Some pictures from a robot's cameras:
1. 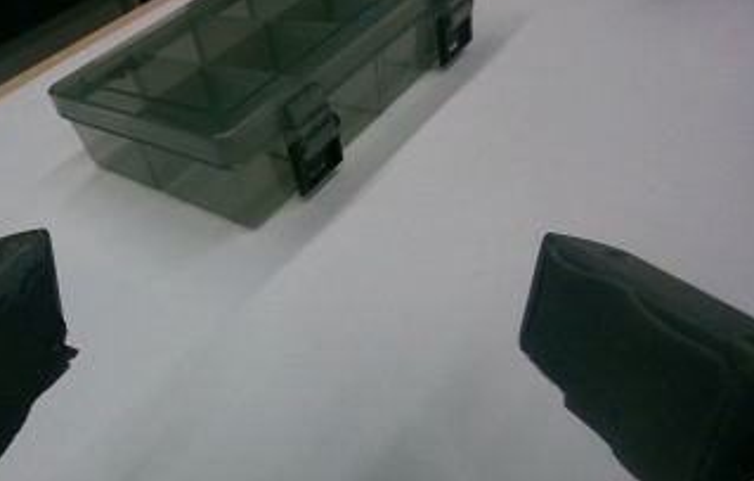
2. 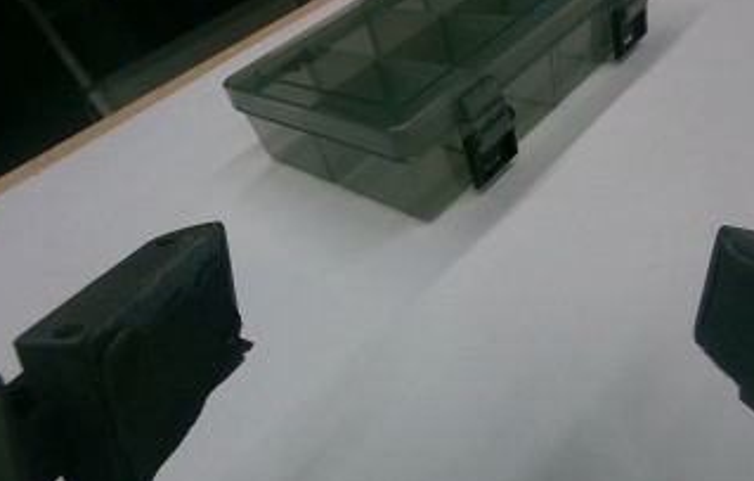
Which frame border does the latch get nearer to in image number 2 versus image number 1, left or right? right
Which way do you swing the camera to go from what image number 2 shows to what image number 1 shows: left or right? right
